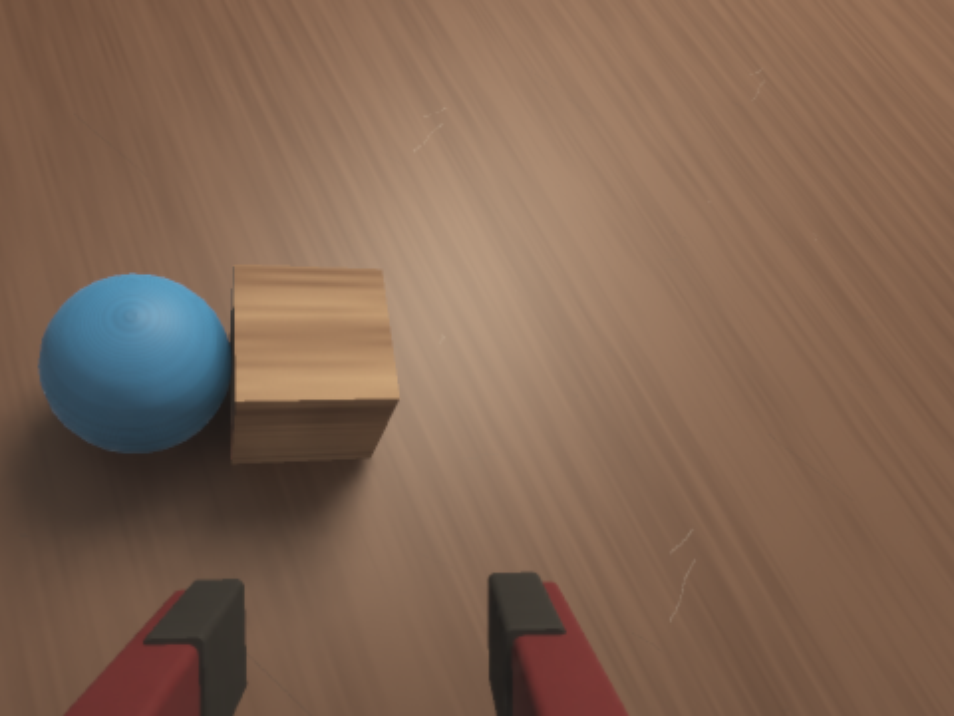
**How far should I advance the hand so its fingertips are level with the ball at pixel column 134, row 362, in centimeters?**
Roughly 1.0 cm ahead of the tips.

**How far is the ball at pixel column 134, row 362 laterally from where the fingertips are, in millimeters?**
Just about 46 mm to the left.

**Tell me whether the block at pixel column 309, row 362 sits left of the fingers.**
yep

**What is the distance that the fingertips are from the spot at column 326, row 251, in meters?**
Approximately 0.116 m.

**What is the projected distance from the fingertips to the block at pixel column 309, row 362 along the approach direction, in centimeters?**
2.3 cm forward.

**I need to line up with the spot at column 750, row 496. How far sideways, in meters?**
I'd say 0.106 m to the right.

